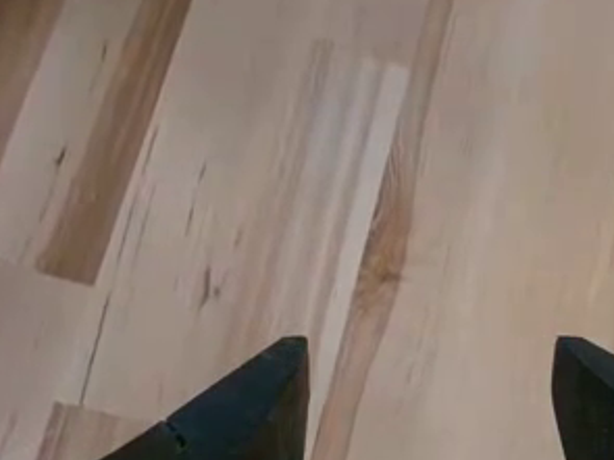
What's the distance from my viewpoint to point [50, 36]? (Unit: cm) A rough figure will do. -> 26
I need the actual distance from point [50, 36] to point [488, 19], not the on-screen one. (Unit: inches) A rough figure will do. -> 7
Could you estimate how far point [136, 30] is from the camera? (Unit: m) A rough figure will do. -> 0.26
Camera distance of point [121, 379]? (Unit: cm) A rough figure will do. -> 23
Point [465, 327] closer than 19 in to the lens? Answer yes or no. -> Yes.
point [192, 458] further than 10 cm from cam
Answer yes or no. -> No.
